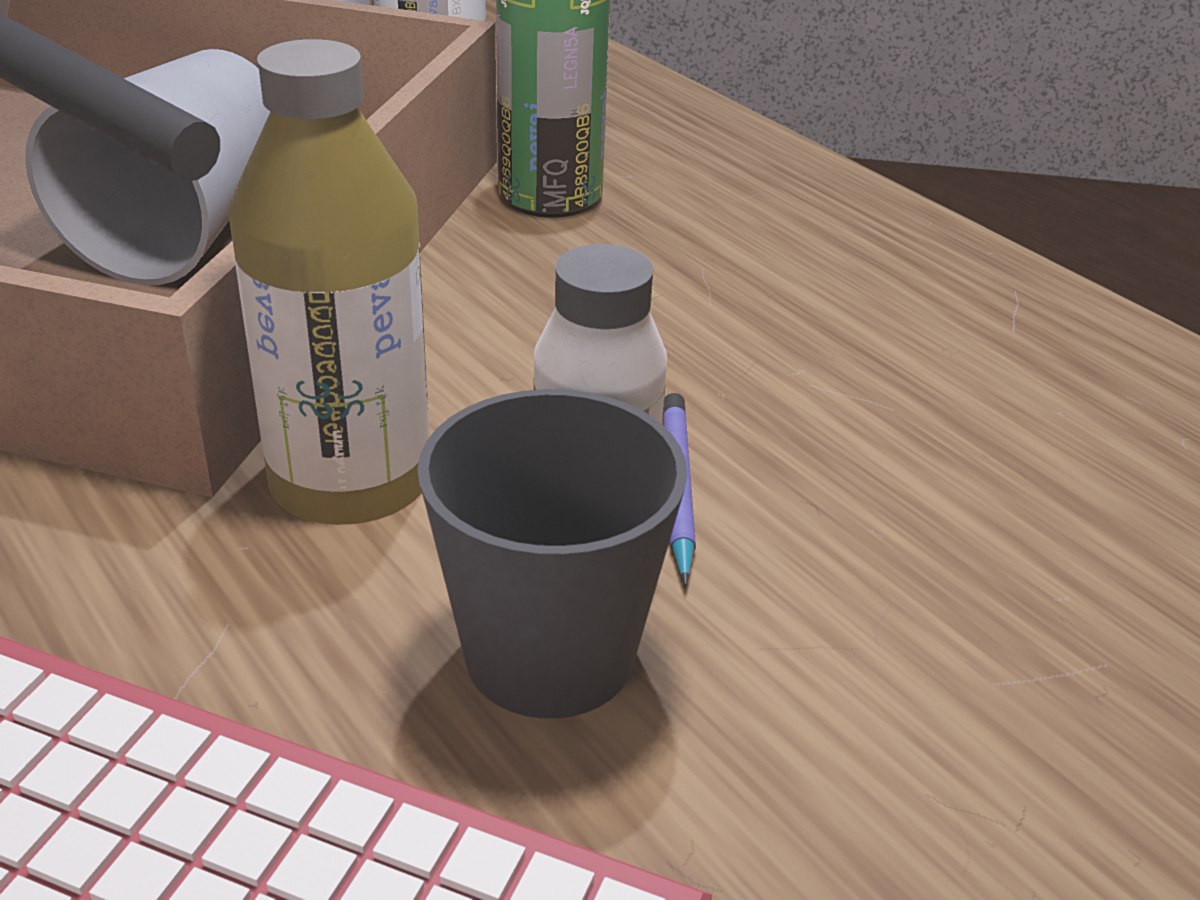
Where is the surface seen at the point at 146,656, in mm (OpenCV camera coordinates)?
(-140, 64, 408)

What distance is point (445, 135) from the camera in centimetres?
62.3

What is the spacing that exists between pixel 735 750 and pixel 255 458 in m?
0.21

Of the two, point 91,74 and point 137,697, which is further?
point 91,74

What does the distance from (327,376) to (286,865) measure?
159 mm

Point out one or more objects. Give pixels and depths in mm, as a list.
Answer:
- cup (551, 493): 413 mm

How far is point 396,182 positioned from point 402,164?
174mm

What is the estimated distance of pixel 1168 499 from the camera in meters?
0.49

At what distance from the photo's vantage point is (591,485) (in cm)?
41.0

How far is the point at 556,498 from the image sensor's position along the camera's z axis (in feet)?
1.36

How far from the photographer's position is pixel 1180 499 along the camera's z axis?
1.608 ft

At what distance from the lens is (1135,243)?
8.773ft

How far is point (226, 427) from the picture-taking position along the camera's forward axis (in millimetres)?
471

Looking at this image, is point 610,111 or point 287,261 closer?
point 287,261

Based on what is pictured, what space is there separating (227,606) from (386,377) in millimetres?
90

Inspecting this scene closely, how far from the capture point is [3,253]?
0.60 meters

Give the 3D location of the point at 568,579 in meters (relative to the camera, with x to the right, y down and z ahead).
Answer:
(-0.008, 0.034, 0.348)

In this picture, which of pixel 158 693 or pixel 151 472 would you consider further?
pixel 151 472
